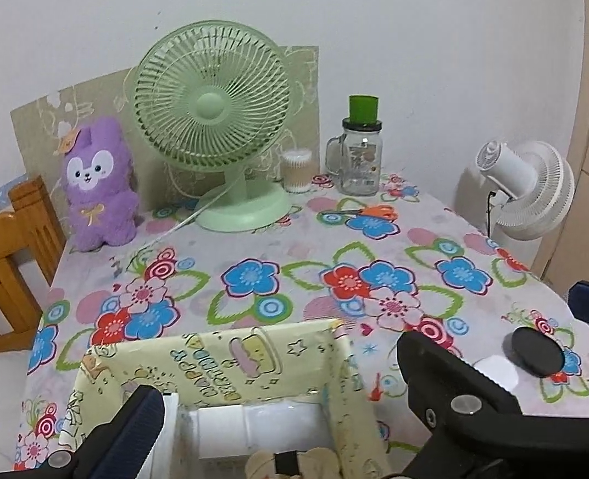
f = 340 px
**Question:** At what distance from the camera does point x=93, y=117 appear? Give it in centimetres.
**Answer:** 51.0 centimetres.

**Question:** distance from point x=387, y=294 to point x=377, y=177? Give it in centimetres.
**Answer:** 29.0 centimetres.

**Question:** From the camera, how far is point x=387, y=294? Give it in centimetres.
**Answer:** 39.8 centimetres.

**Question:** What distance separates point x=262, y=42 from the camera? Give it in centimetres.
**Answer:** 37.7 centimetres.

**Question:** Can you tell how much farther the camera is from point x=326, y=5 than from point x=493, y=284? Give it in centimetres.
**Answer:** 14.8 centimetres.

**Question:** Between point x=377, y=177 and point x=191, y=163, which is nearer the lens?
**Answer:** Point x=191, y=163.

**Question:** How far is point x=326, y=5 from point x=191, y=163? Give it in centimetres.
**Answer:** 42.9 centimetres.

